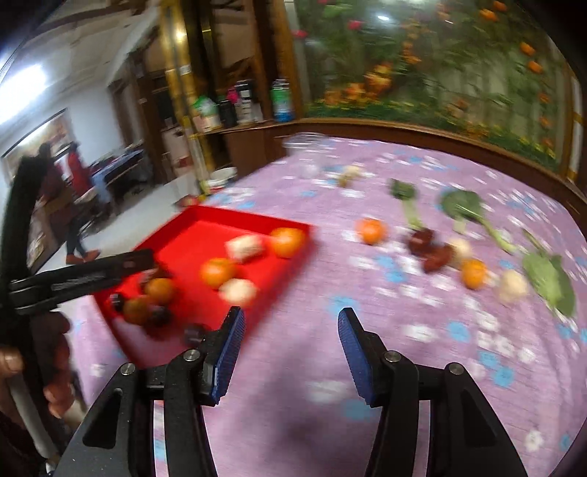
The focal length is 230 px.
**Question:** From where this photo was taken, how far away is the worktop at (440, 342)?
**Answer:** 6.1 inches

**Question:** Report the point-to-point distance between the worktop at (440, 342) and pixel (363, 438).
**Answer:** 4.1 inches

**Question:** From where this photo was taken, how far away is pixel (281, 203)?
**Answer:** 14.8 inches

